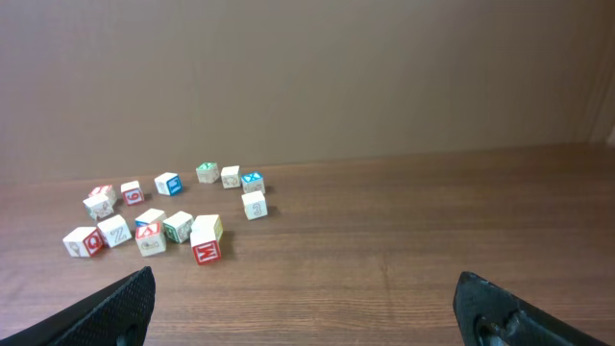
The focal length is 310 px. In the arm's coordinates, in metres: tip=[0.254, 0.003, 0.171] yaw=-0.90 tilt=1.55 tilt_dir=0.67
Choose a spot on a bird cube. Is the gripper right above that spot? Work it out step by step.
Bird cube: pixel (113, 229)
Where the gripper would land: below the picture
Error right in the picture ≈ -0.281 m
Error up in the picture ≈ 0.282 m
Picture right, in the arm's axes = (cos(yaw), sin(yaw)) = (cos(-0.90), sin(-0.90)) = (0.622, -0.783)
Picture up, in the arm's axes = (-sin(yaw), cos(yaw)) = (0.783, 0.622)
Move = error right × picture right + error up × picture up = -0.281 × (0.622, -0.783) + 0.282 × (0.783, 0.622) = (0.046, 0.395) m
Goal = tip + move = (0.254, 0.003) + (0.046, 0.395) = (0.300, 0.398) m
Distance to move = √(0.046² + 0.395²) = 0.398 m
Lined up (within 0.02 m)? 0.398 ≥ 0.02, so no
